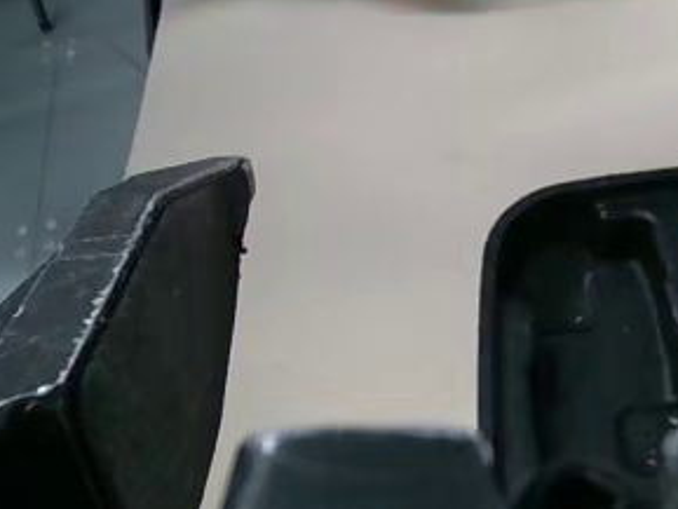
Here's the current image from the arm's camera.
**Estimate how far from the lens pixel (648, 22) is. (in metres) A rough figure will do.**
Depth: 0.36 m.

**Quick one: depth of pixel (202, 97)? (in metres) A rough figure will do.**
That's 0.37 m.

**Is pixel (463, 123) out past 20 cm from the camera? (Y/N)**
Y.

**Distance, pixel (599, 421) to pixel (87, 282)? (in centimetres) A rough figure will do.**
Close to 19 cm.

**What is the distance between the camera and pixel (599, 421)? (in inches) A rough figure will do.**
Around 9 in.

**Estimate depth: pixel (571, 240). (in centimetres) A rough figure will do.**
27 cm.

